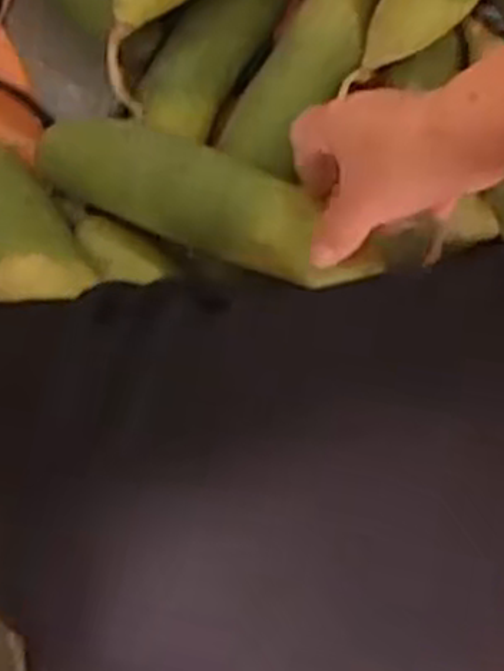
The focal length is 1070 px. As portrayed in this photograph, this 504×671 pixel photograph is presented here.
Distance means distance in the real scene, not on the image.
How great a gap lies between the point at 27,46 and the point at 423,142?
0.342 m

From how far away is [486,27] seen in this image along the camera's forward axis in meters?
0.666

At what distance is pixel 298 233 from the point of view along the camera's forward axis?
57.8 centimetres

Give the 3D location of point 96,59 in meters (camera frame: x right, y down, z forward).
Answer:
(-0.104, -0.186, 0.697)

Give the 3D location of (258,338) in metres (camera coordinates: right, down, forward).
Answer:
(0.001, 0.000, 0.270)

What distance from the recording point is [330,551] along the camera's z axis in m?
0.248

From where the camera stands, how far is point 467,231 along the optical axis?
2.147 feet

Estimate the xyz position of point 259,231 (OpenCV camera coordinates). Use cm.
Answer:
(0.4, -5.7, 57.6)

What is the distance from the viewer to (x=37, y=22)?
696 millimetres

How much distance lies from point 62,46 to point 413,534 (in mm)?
529

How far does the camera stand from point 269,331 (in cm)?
27.2

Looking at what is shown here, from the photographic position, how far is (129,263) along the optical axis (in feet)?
2.012

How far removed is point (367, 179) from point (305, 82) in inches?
7.69

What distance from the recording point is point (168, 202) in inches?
22.93

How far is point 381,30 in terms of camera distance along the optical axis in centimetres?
62.9
